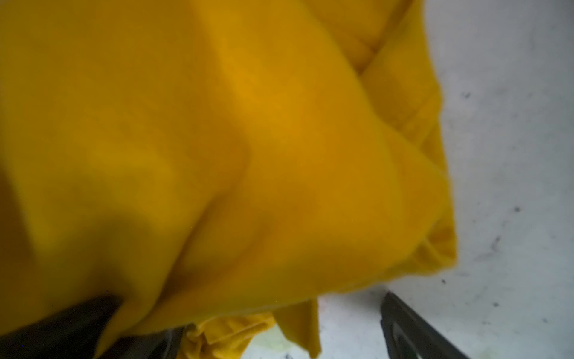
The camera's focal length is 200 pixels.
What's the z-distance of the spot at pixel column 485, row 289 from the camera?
The camera is 91 mm from the spot at pixel column 485, row 289.
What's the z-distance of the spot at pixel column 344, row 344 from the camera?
The camera is 103 mm from the spot at pixel column 344, row 344.
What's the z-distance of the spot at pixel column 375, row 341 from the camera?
The camera is 102 mm from the spot at pixel column 375, row 341.
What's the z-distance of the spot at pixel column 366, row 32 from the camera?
The camera is 65 mm from the spot at pixel column 366, row 32.
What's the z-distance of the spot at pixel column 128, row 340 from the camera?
The camera is 64 mm from the spot at pixel column 128, row 340.
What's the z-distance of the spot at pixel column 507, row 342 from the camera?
The camera is 98 mm from the spot at pixel column 507, row 342.
